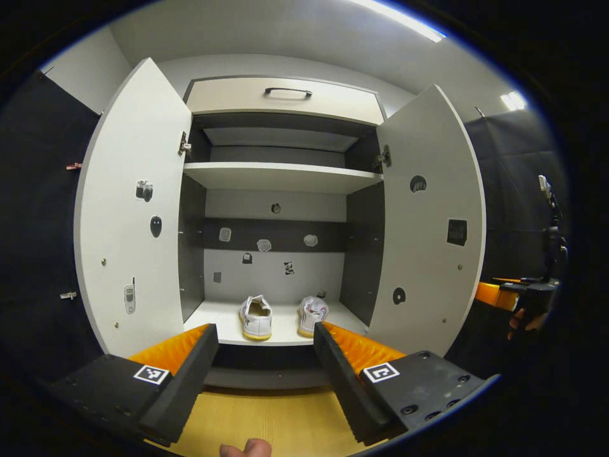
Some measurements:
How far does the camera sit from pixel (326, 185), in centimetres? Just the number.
57.9
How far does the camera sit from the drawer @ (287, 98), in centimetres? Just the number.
40.6
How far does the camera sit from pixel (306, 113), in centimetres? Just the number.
41.9
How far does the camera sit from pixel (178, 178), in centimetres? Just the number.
34.6
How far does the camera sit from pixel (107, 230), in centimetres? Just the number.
14.8
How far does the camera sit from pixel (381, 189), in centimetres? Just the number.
47.5
